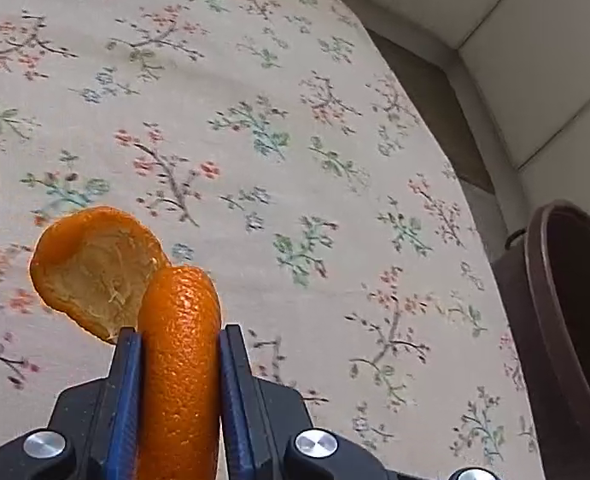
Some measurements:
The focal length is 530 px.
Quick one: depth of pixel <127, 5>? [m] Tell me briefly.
Around 0.307 m.

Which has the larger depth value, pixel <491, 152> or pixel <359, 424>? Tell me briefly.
Pixel <491, 152>, by depth.

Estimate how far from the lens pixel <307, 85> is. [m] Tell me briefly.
0.360 m, roughly.

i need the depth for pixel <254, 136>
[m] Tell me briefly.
The depth is 0.302 m.

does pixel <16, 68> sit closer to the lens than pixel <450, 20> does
Yes

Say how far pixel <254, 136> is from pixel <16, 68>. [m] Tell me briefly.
I get 0.139 m.

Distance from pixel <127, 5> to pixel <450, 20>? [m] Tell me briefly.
It's about 1.000 m.

